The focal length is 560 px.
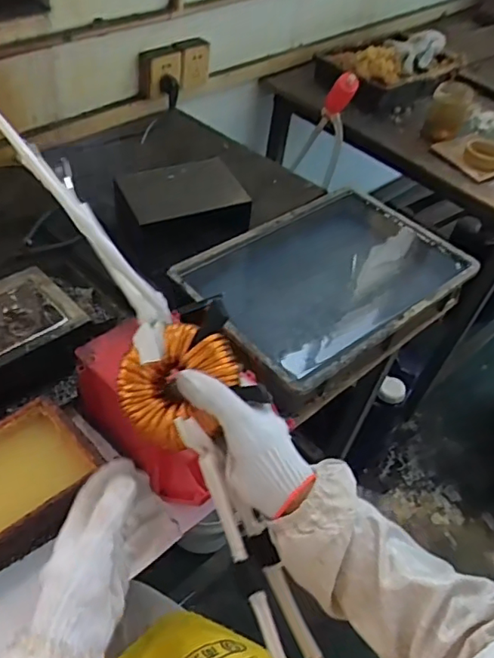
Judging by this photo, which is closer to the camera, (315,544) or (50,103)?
(315,544)

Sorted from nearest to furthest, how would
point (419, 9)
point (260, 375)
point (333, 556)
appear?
point (333, 556), point (260, 375), point (419, 9)

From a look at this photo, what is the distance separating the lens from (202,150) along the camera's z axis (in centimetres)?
130.2

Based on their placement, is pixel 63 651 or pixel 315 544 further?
pixel 315 544

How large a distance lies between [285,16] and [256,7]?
16.0 centimetres

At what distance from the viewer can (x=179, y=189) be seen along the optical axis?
1004 mm

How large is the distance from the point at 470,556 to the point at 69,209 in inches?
60.09

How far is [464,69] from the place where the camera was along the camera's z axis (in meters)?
1.850

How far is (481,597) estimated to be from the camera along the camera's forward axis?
398 millimetres

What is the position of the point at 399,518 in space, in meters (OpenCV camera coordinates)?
(0.438, 0.544, 1.582)

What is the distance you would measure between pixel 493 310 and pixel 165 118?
138.7cm

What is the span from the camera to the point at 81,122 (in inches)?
50.97

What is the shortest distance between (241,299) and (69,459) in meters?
0.395

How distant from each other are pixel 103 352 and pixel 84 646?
36.1 centimetres

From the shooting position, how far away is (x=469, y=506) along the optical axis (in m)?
1.613

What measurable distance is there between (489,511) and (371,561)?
4.690 feet

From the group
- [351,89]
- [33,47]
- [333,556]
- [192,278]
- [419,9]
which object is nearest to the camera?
[333,556]

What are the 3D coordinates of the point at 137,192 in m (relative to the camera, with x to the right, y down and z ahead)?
(-0.191, -0.233, 0.977)

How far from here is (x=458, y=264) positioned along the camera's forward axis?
0.996 m

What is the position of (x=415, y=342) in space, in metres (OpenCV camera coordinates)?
(0.438, 0.041, 1.491)

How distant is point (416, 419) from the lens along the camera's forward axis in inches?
73.37

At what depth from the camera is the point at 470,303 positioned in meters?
1.570

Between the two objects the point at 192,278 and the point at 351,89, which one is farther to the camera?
the point at 351,89
